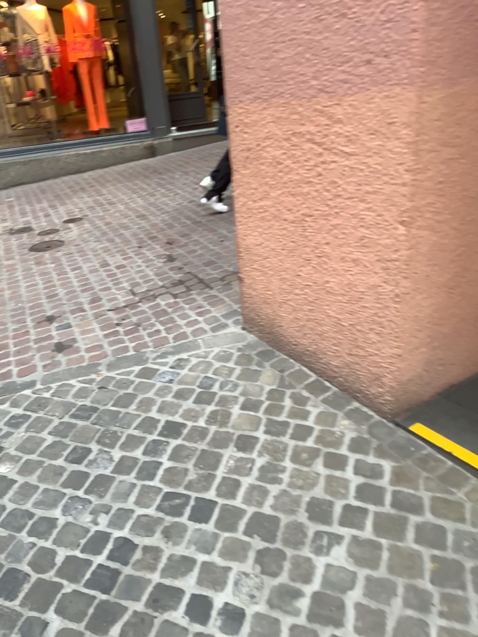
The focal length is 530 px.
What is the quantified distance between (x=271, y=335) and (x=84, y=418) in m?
0.91

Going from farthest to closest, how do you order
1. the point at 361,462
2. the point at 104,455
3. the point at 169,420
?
1. the point at 169,420
2. the point at 104,455
3. the point at 361,462

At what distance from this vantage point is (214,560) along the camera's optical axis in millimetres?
1567

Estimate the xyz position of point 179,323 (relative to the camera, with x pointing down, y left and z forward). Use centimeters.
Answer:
(6, 31, 283)

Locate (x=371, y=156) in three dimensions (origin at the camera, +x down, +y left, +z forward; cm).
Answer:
(-50, -43, 169)

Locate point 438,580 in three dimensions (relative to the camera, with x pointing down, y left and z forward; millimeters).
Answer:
(738, -550, 1448)

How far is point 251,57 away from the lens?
2023 millimetres

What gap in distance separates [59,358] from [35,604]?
4.36 ft

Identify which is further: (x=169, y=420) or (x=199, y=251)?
(x=199, y=251)

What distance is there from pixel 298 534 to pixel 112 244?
318 cm

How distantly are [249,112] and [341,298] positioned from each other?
0.84 meters

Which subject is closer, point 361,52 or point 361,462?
point 361,52

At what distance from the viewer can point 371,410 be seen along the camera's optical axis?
6.75 feet

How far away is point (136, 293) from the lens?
3.28m

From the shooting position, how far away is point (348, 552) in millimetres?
1547

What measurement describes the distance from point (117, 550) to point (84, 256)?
2837 mm

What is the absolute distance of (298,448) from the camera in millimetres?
1931

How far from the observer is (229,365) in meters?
2.42

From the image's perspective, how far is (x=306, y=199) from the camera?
2.01 m

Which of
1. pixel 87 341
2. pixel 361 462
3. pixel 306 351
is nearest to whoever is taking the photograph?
pixel 361 462

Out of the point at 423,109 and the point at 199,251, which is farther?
the point at 199,251

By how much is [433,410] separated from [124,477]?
1.18 metres

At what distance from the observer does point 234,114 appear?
2219 millimetres
